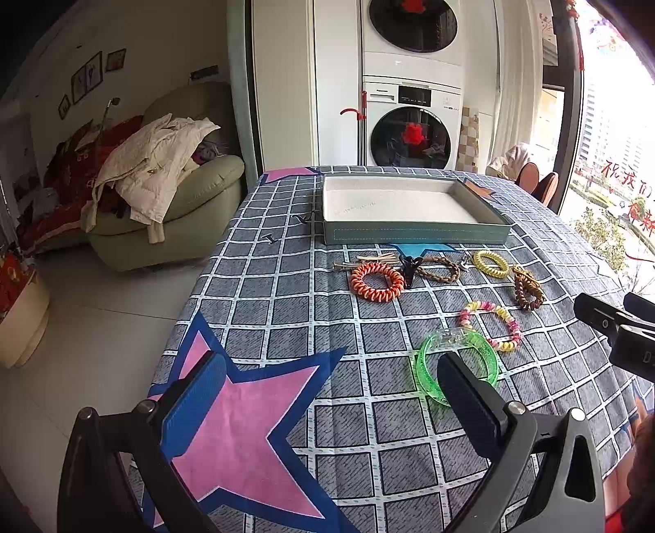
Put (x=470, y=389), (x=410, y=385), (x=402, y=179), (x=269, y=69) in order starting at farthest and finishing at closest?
1. (x=269, y=69)
2. (x=402, y=179)
3. (x=410, y=385)
4. (x=470, y=389)

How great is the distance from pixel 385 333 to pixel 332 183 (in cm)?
35.7

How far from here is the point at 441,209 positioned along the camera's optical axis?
41.6cm

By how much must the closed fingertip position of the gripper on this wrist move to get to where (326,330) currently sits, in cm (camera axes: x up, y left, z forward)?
(-1.1, 0.3, 9.8)

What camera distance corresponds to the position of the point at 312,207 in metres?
0.429

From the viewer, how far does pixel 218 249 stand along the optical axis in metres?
0.337

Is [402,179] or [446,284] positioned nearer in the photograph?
[446,284]

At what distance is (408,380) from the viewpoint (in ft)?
0.608

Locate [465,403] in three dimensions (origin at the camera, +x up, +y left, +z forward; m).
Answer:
(-0.046, -0.051, 0.077)

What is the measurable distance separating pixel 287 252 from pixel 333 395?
0.202 metres

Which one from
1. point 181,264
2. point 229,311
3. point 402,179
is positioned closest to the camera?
point 229,311

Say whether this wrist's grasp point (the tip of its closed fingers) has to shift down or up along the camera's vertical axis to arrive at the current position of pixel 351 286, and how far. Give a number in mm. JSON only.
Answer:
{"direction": "up", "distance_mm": 28}

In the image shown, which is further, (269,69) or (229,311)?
(269,69)

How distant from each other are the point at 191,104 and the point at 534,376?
1.735 m

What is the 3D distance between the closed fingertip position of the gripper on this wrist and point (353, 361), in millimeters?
81

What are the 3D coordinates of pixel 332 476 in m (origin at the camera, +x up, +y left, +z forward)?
(-0.130, -0.001, 0.132)

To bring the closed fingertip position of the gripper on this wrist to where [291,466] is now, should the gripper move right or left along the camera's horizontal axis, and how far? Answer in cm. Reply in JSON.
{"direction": "left", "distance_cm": 2.6}

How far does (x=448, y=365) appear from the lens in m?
0.095

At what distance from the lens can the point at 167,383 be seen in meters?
0.180

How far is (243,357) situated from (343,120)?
1.454 metres

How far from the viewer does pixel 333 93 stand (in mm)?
1148

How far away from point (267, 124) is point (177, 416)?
127.2 centimetres

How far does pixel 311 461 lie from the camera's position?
14.0 cm

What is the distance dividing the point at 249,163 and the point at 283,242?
3.448 ft

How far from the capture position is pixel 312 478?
13.0 centimetres

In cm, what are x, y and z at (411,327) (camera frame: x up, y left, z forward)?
(-4.4, -7.7, 22.6)

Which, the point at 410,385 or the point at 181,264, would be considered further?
the point at 181,264
